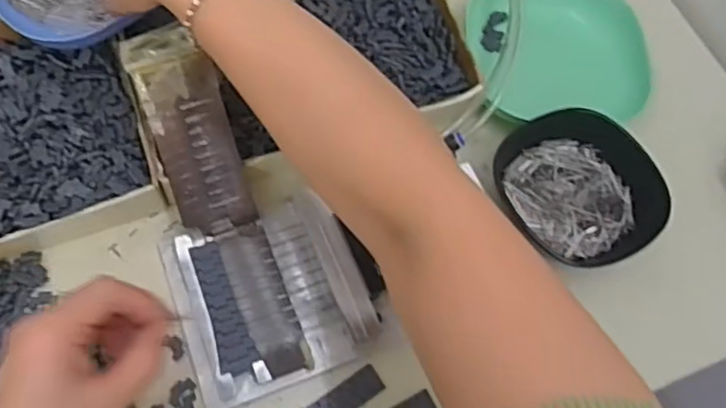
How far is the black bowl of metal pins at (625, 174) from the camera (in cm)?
44.5
